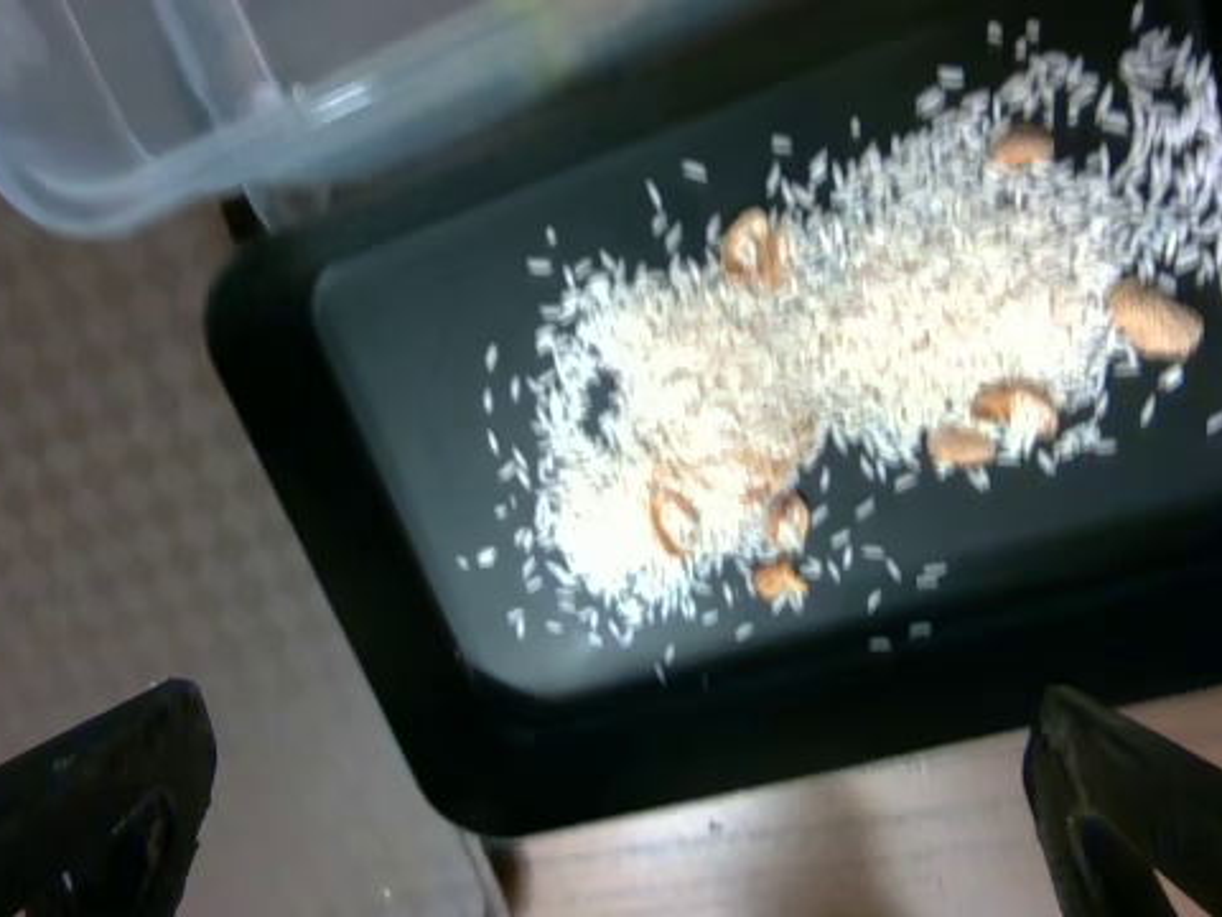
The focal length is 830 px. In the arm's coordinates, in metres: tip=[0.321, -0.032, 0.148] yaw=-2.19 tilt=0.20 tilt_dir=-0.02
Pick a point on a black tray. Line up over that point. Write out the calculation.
Black tray: pixel (1172, 571)
Going straight down, the gripper lands at: (669, 437)
Error right in the image ~ 0.147 m
Error up in the image ~ -0.036 m
Image right, in the arm's axes = (cos(yaw), sin(yaw)) = (cos(-2.19), sin(-2.19)) = (-0.580, -0.814)
Image up, in the arm's axes = (-sin(yaw), cos(yaw)) = (0.814, -0.580)
Move = error right * image right + error up * image up = 0.147 * (-0.580, -0.814) + (-0.036) * (0.814, -0.580) = (-0.115, -0.099) m
Goal = tip + move = (0.321, -0.032) + (-0.115, -0.099) = (0.206, -0.131) m
Length of the move = sqrt((-0.115)**2 + (-0.099)**2) = 0.152 m
Already lined up (within 0.02 m)? 0.152 >= 0.02, so no
